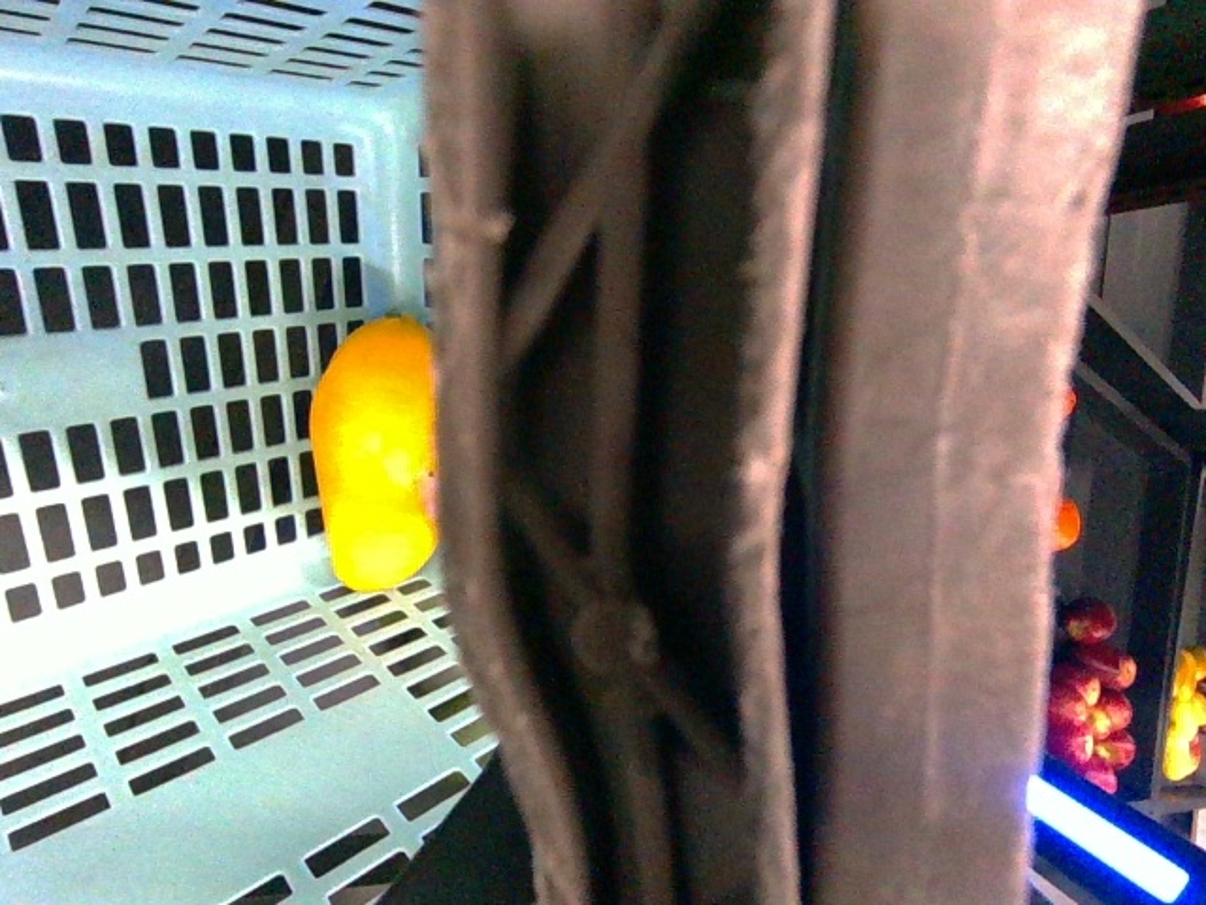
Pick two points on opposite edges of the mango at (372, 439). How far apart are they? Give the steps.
Physical size ≈ 10.9 cm
Edges: (371, 321), (375, 591)
Apparent size = sqrt((375 - 371)^2 + (591 - 321)^2) = 270 px
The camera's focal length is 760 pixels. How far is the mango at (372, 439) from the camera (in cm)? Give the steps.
Distance = focal length * physical size / apparent size = 760 * 10.9 / 270 = 30.7 cm
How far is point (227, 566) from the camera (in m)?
0.306
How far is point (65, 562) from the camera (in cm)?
27.0
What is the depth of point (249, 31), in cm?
20.8
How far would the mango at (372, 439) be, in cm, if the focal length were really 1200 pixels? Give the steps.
Distance = focal length * physical size / apparent size = 1200 * 10.9 / 270 = 48.4 cm
